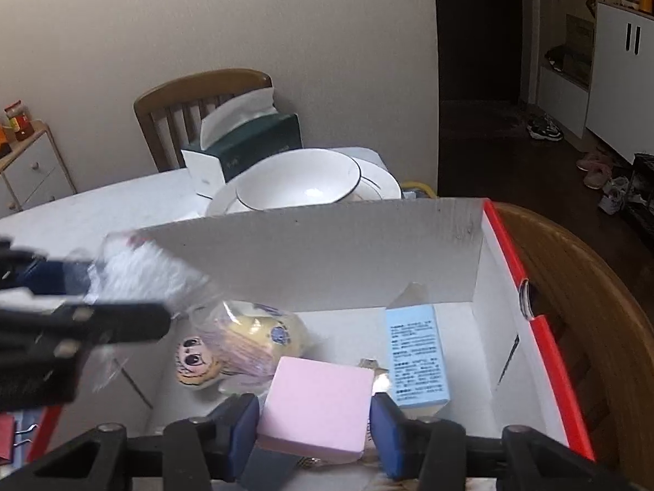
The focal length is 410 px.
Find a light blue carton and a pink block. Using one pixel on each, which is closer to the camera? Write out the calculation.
Light blue carton: at (416, 356), depth ≈ 22.3 cm
Pink block: at (316, 406), depth ≈ 14.3 cm
Compare the depths: 14.3 < 22.3
Answer: pink block
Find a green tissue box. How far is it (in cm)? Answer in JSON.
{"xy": [247, 149], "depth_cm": 49.3}
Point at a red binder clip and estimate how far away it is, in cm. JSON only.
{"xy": [1, 437], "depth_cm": 28.8}
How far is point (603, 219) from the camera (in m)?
1.577
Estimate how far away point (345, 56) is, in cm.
104.5
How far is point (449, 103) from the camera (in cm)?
255.4
